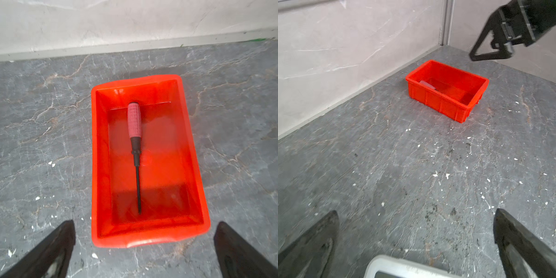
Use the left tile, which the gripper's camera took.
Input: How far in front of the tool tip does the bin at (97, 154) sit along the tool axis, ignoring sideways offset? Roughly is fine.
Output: Something like 11 cm.
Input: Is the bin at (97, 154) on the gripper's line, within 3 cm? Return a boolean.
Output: false
